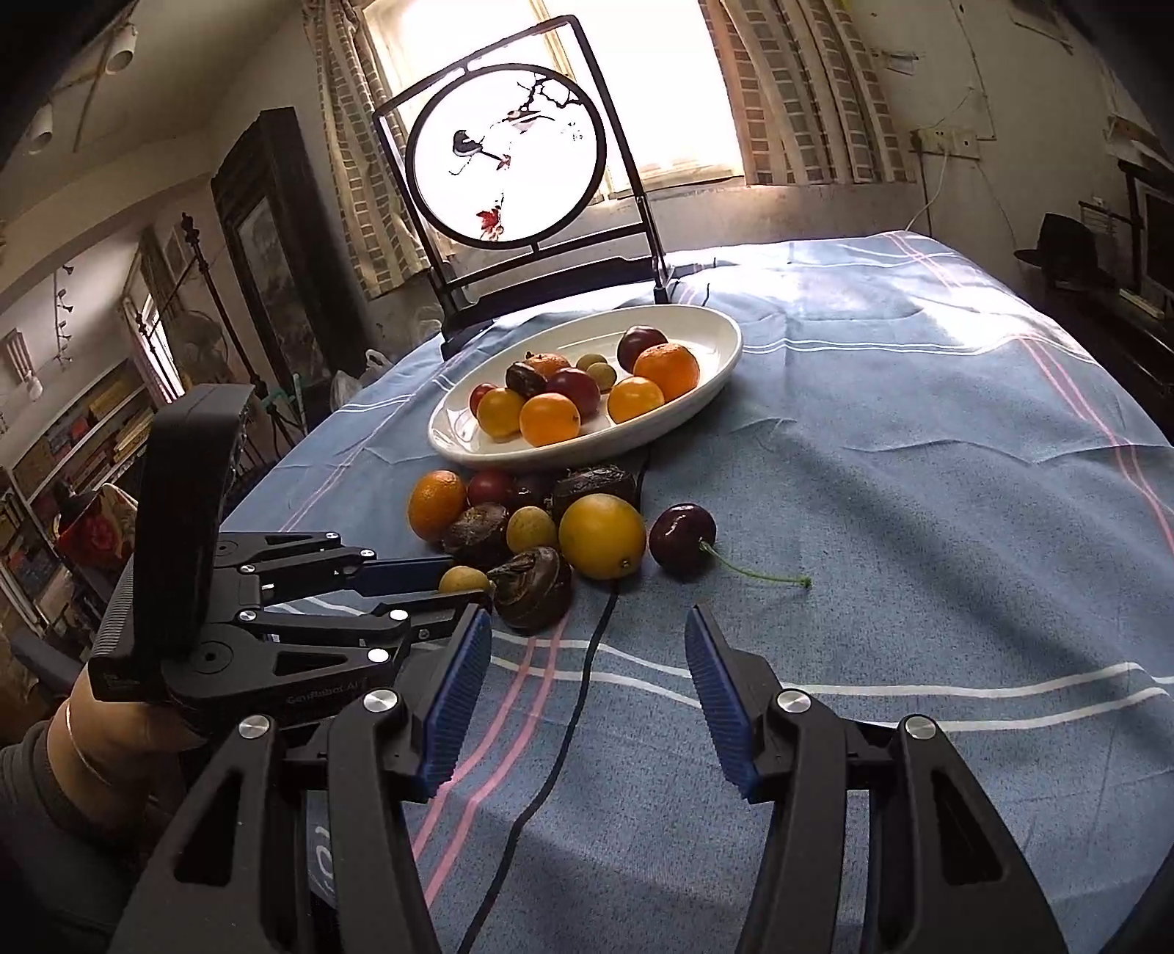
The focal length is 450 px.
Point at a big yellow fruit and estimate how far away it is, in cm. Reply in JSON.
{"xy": [602, 535], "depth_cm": 18.9}
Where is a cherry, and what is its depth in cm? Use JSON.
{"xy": [682, 539], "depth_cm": 18.4}
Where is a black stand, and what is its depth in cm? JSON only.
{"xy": [507, 153], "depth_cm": 49.6}
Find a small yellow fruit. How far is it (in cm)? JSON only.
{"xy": [464, 579], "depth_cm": 20.7}
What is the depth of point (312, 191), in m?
1.229
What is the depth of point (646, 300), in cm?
57.9
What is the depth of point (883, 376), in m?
0.263
